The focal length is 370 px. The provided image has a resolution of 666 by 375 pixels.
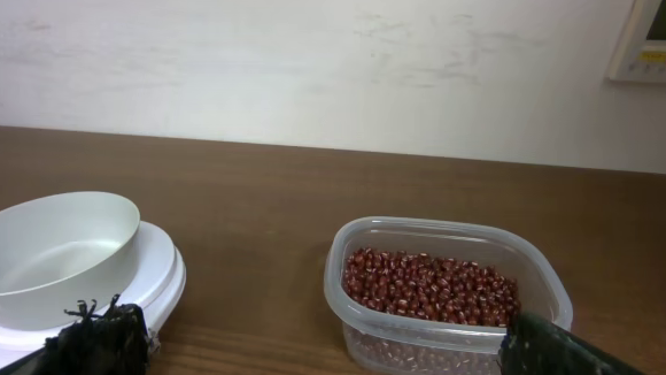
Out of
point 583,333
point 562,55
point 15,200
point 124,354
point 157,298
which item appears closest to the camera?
point 124,354

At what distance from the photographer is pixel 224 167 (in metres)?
0.558

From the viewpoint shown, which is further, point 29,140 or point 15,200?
point 29,140

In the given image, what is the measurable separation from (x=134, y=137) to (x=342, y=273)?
529 millimetres

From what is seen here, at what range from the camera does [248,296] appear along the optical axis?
0.333 metres

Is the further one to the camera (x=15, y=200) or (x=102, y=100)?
(x=102, y=100)

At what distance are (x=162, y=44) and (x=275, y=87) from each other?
0.609 feet

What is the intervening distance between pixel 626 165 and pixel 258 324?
2.032 feet

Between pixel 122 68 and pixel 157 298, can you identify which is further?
pixel 122 68

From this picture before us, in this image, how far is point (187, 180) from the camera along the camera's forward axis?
0.518m

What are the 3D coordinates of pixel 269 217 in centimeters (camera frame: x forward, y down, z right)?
(44.5, 3.6, -7.6)

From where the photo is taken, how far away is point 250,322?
1.009 ft

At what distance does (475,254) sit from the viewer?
31.0cm

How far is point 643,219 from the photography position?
47.3 centimetres

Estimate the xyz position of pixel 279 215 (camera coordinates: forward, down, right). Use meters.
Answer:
(0.451, 0.034, -0.064)

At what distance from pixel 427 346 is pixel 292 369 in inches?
4.25

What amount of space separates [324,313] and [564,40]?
49.5 centimetres

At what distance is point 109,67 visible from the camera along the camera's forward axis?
603mm

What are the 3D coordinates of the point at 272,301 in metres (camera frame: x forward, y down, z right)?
(0.329, 0.101, -0.053)

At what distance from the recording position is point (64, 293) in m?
0.230

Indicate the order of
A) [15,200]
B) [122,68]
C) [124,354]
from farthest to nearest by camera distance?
[122,68], [15,200], [124,354]

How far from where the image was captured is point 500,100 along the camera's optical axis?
1.857ft

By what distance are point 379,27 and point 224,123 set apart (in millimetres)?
294
